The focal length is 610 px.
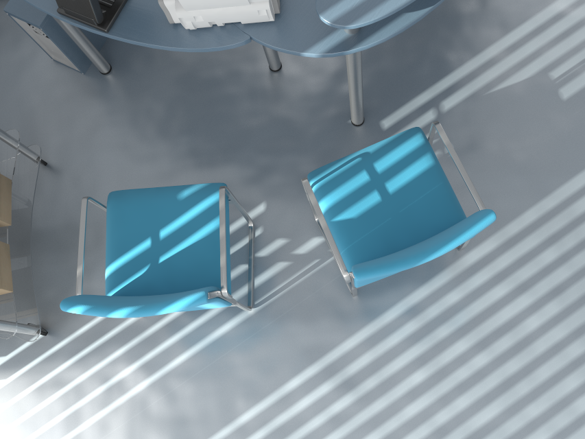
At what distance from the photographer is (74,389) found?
263 cm

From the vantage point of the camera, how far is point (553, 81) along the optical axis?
8.91 feet

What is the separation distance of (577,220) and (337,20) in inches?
54.7

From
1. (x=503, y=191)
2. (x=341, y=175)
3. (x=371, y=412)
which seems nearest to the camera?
(x=341, y=175)

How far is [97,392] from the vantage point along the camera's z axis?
2616 mm

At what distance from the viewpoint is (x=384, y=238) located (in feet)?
7.31

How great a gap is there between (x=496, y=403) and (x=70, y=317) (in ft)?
6.05

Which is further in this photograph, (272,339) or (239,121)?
(239,121)

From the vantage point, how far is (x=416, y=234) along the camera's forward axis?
222cm

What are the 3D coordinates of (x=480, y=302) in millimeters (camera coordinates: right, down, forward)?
(783, 347, 2506)

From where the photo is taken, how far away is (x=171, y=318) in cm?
266

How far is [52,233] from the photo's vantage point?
112 inches

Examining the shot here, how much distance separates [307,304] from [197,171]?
2.64ft

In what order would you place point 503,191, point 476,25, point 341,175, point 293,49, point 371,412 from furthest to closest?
point 476,25 > point 503,191 > point 371,412 > point 341,175 > point 293,49

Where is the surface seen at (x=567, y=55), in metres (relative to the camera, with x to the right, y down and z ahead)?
(1.26, -0.75, 2.74)

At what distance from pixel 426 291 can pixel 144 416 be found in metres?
1.30

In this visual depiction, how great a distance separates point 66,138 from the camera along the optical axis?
9.70 ft

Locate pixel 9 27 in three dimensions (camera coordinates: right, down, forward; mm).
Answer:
(-1445, -979, 3166)

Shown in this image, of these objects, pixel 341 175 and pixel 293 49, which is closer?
pixel 293 49

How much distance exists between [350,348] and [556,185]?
1.13 m

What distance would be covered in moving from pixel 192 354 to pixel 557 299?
1546mm

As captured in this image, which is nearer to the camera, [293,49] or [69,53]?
[293,49]

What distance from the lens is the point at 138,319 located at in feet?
8.78
